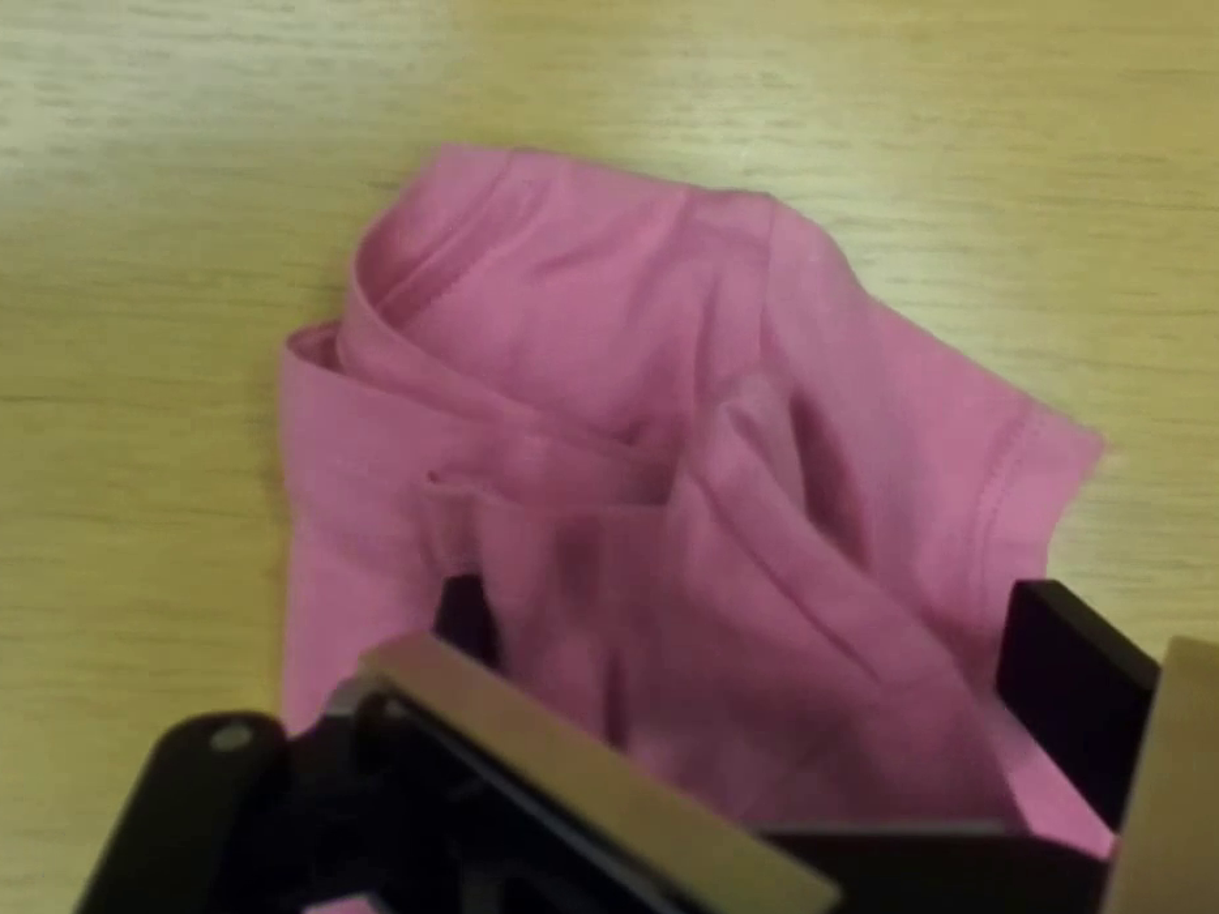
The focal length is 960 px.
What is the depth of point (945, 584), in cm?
18.4
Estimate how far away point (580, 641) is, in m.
0.163
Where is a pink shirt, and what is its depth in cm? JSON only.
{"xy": [621, 415], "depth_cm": 17.7}
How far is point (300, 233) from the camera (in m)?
0.189
